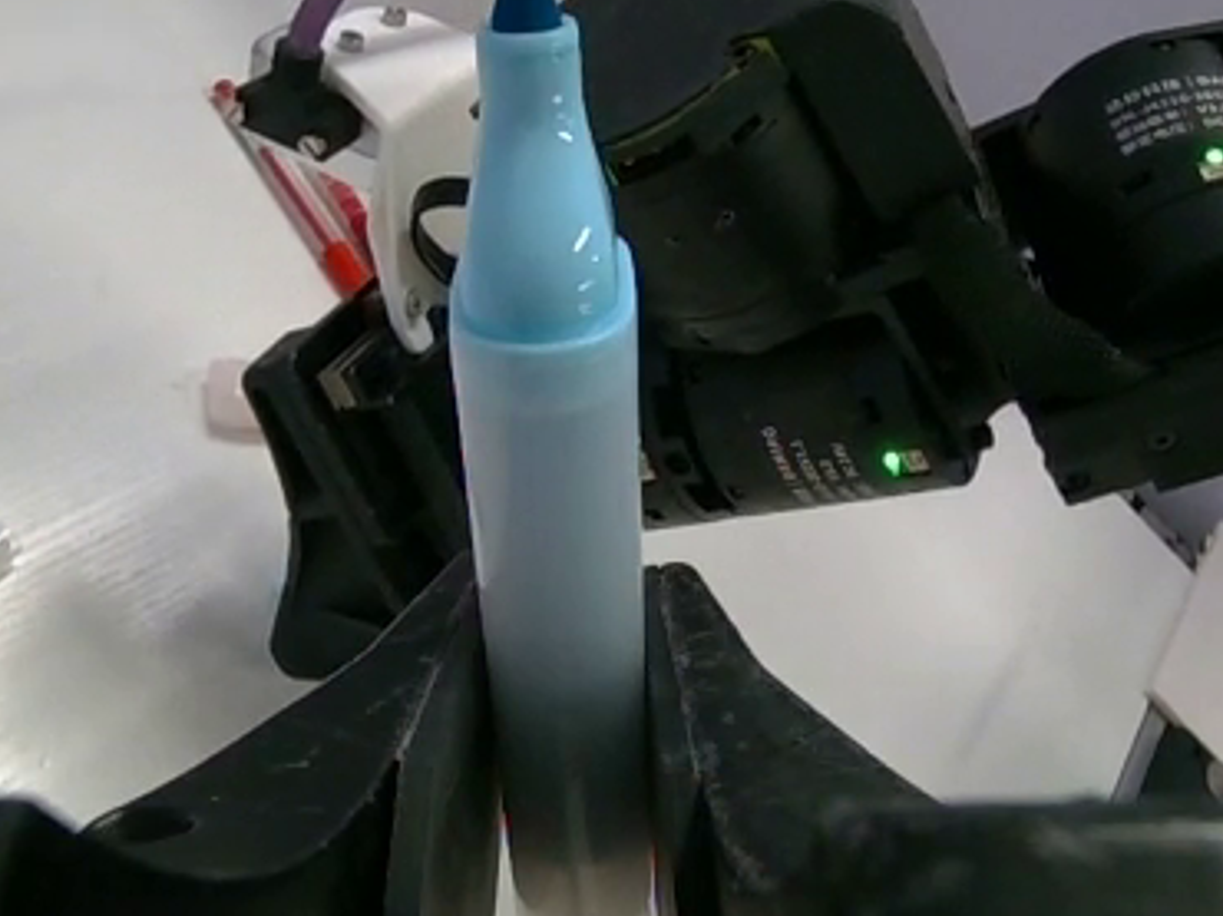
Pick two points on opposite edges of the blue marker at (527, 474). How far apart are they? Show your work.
Physical size: about 1.4 cm
Opposite edges: (467, 476), (635, 472)
Apparent size = sqrt((635 - 467)^2 + (476 - 472)^2) = 168 px
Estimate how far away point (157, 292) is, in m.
0.43
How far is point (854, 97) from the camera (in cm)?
20.4
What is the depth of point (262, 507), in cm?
40.4
